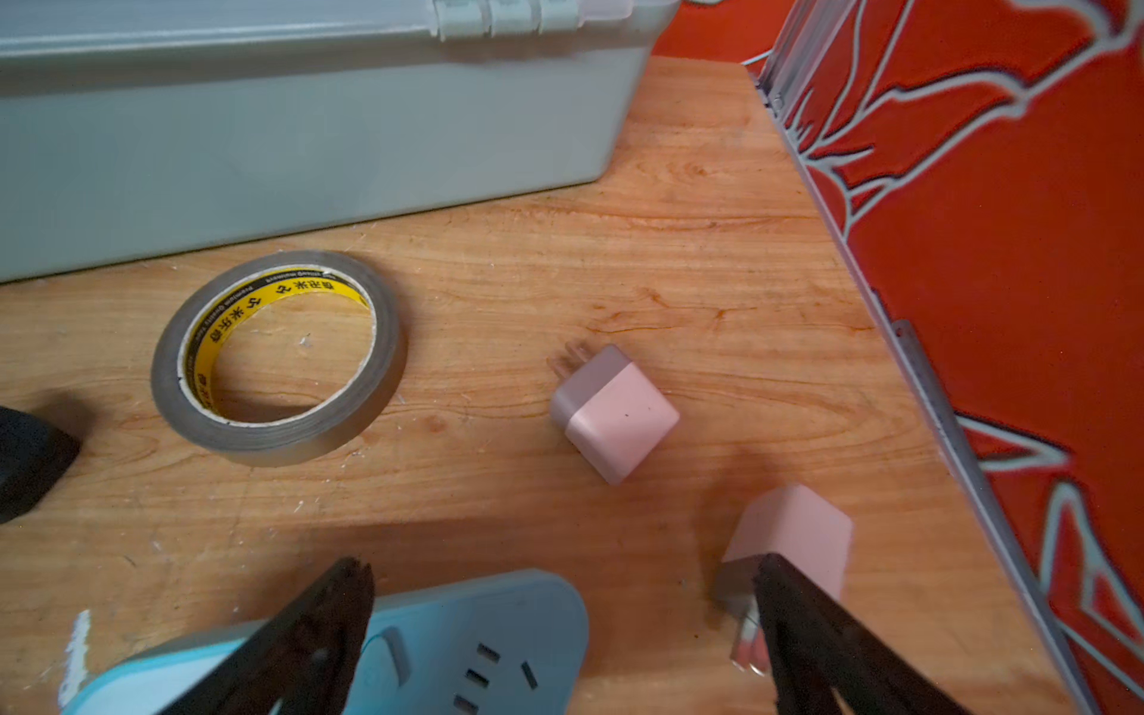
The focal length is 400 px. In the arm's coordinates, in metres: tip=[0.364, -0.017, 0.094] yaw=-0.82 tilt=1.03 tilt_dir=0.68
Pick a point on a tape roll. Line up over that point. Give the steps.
Tape roll: pixel (278, 357)
Where the gripper would land: (540, 596)
Gap right in the image: about -0.130 m
Gap up in the image: about 0.091 m
Image right, in the arm's axes = (cos(yaw), sin(yaw)) = (cos(-0.82), sin(-0.82)) = (0.682, -0.731)
Image up, in the arm's axes = (-sin(yaw), cos(yaw)) = (0.731, 0.682)
Move = gap right * image right + gap up * image up = -0.130 * (0.682, -0.731) + 0.091 * (0.731, 0.682) = (-0.022, 0.157) m
Target = tip + move = (0.364, -0.017) + (-0.022, 0.157) = (0.342, 0.140) m
Distance to move = sqrt((-0.022)^2 + 0.157^2) = 0.159 m
Lined up to begin with (within 0.02 m)? 0.159 >= 0.02, so no
